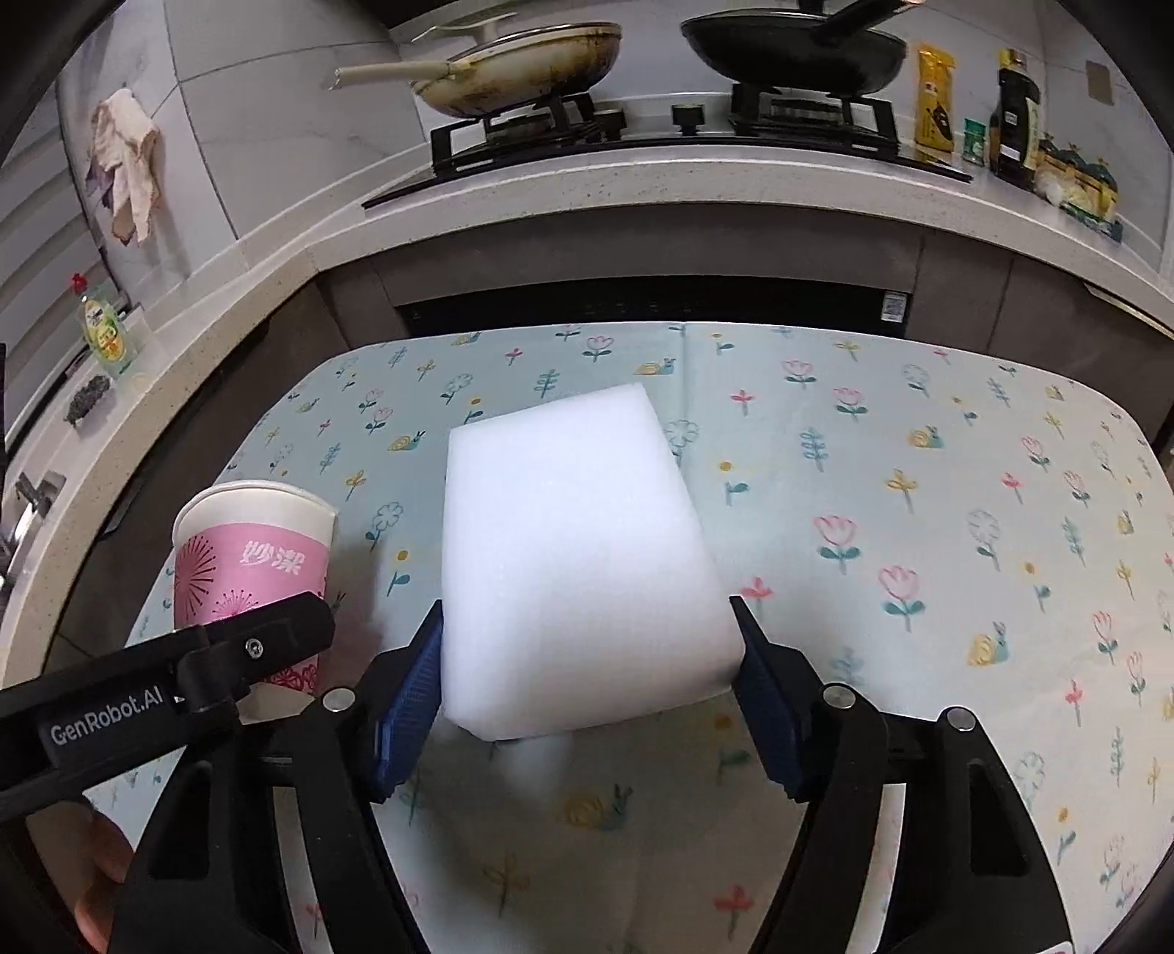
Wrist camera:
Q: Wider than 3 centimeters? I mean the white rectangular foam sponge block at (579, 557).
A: Yep
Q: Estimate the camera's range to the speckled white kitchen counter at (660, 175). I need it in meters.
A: 0.316
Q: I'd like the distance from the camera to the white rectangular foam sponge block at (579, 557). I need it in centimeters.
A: 10.8
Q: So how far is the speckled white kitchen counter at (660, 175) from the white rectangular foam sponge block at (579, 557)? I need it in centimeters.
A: 35.9
